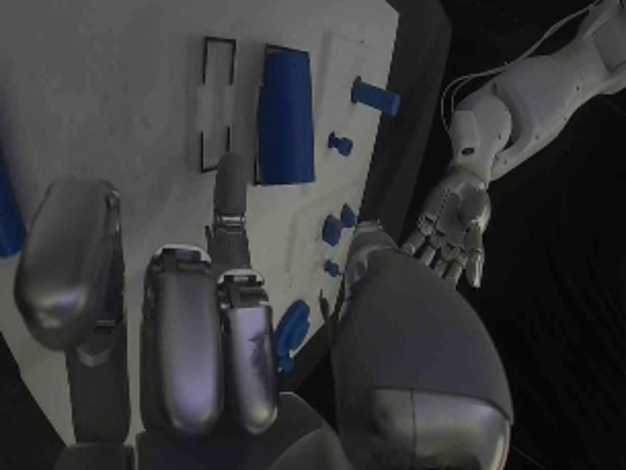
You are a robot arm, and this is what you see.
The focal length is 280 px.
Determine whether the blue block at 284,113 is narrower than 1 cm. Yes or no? No
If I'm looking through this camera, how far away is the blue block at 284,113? 14.4 cm
